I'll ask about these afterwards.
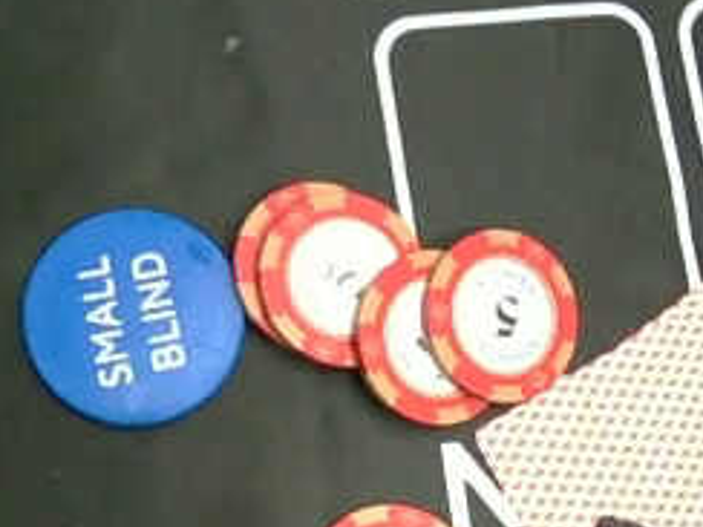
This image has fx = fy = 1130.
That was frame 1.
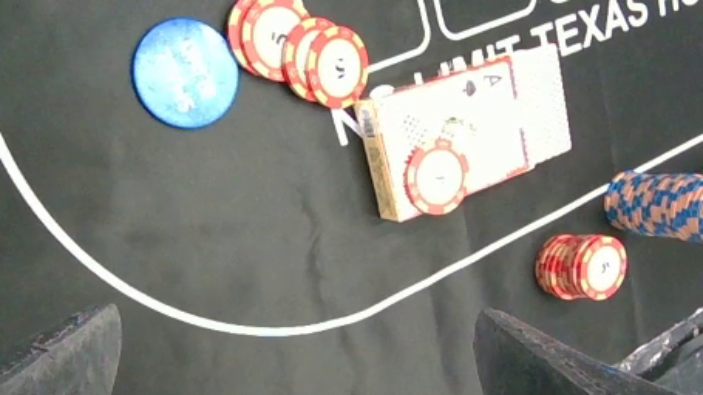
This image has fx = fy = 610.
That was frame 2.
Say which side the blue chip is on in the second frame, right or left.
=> Left.
